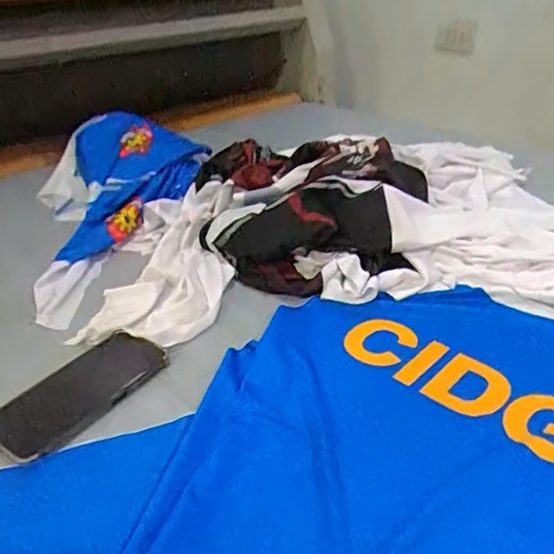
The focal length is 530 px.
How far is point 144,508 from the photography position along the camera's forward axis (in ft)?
1.360

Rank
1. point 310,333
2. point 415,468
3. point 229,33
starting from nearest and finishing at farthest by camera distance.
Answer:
1. point 415,468
2. point 310,333
3. point 229,33

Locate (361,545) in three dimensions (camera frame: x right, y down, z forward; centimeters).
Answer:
(6.0, 19.2, 38.0)

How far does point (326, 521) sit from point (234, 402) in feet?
0.464

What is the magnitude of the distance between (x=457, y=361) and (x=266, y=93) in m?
1.196

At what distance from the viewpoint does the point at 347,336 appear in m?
0.588

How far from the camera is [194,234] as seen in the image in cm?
74.0

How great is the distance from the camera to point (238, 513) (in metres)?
0.410

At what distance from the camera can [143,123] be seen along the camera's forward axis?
2.904ft

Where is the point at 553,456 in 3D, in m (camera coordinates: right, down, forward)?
(0.229, 0.149, 0.438)

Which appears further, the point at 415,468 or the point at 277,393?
the point at 277,393

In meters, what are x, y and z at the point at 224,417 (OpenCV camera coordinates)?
(-0.048, 0.129, 0.487)

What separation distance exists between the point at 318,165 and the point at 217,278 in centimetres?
24.9

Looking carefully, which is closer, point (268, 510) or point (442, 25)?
point (268, 510)

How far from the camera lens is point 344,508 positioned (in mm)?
406

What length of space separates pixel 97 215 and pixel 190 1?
3.144ft

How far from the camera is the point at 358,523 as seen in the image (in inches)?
15.53

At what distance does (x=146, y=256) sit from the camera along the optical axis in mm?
766

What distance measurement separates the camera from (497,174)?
3.006 feet

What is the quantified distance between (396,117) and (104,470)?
1.461 m

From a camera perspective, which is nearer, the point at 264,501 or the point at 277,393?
the point at 264,501

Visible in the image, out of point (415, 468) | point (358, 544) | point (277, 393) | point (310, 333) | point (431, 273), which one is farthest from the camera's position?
point (431, 273)

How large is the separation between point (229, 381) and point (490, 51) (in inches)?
52.93
